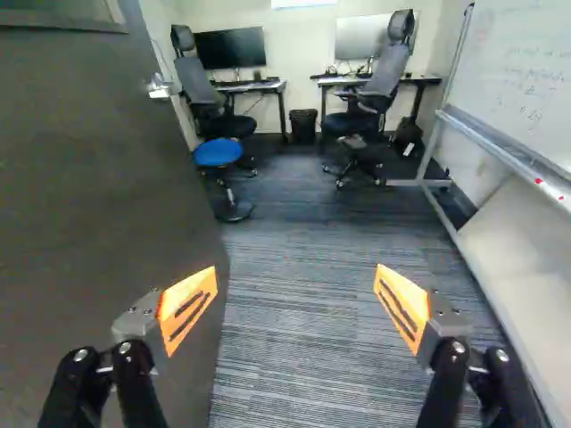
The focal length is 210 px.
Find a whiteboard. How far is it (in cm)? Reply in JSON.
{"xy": [512, 78], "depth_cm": 88.8}
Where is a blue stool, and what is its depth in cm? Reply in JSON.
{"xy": [215, 155], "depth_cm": 137.7}
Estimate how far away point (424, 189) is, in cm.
174.4
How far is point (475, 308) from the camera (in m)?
1.048
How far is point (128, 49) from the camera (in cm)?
52.9
